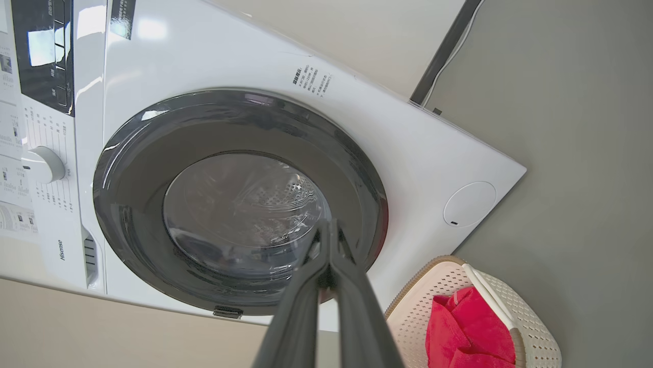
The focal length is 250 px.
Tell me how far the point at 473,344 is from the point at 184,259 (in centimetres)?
51.5

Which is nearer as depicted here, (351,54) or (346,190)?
(346,190)

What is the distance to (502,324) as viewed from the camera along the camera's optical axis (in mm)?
370

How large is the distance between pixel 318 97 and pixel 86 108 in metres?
0.301

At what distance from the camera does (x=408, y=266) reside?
0.489 meters

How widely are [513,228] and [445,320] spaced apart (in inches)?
7.81

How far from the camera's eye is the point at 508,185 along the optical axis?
1.361ft

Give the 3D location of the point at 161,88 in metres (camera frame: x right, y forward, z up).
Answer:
(-0.207, 0.303, 0.121)

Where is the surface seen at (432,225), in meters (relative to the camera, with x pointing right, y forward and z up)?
(0.186, 0.440, -0.070)

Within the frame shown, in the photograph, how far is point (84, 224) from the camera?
39.1 centimetres

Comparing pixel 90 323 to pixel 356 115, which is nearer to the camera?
pixel 356 115

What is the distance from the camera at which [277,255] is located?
0.500m

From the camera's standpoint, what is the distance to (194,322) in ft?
3.468

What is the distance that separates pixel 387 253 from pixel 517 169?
0.260 metres

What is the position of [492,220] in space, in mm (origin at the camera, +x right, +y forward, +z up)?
(306, 459, -65)

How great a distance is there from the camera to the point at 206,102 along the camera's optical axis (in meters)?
0.293

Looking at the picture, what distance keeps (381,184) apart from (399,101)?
0.385 feet

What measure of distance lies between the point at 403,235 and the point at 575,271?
0.806 ft

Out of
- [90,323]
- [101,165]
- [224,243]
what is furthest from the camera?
[90,323]

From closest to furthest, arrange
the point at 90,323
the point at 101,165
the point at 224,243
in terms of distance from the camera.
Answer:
1. the point at 101,165
2. the point at 224,243
3. the point at 90,323

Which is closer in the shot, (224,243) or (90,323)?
(224,243)

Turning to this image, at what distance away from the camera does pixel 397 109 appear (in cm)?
33.8

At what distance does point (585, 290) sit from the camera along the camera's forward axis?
33.0cm
